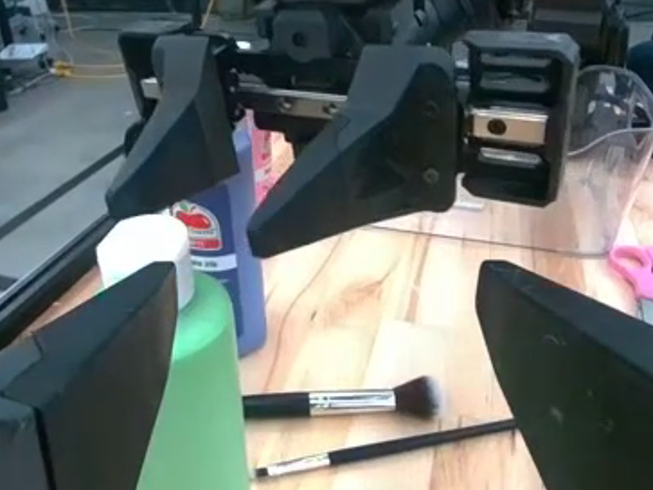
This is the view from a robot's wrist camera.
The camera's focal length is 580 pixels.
Up or down in the image: which way must the green bottle at [195, 474] move to reach the blue bottle at [214, 215]?
A: up
B: down
A: up
If the robot picked up the green bottle at [195, 474] and carried it to the blue bottle at [214, 215], would that object end up farther from the camera or closer to it than where it started?
A: closer
B: farther
B: farther
Does the green bottle at [195, 474] lie to the right of the claw here?
A: Yes
B: No
B: No
Would moving right or moving left take the gripper toward the blue bottle at [214, 215]?
A: left
B: right
A: left
